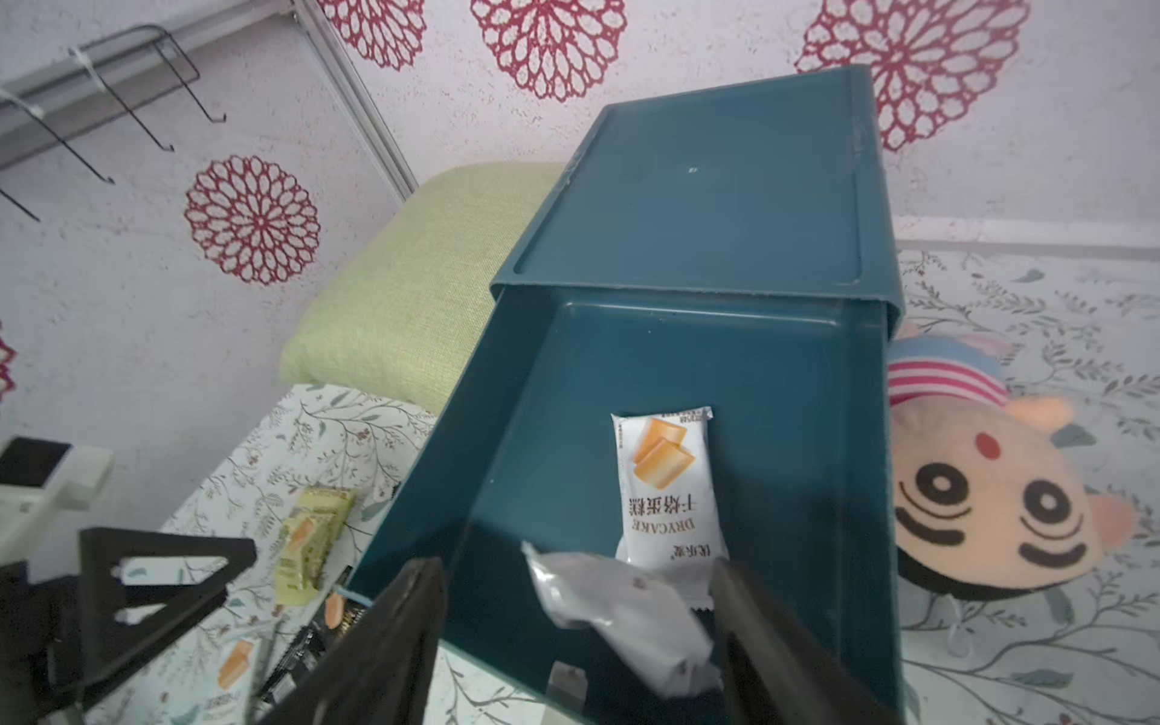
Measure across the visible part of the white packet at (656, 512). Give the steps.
Actual size ≈ 4.2 cm
Opposite edges: (622, 516), (716, 507)
Apparent size = √((716 − 622)² + (516 − 507)²) = 94 px
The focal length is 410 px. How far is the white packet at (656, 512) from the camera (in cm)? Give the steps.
Distance = focal length × actual size ÷ apparent size = 410 × 4.2 ÷ 94 = 18.3 cm
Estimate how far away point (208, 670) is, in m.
0.375
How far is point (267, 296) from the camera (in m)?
0.633
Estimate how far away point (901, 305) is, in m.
0.146
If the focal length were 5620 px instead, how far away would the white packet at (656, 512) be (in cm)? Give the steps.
Distance = focal length × actual size ÷ apparent size = 5620 × 4.2 ÷ 94 = 251.1 cm
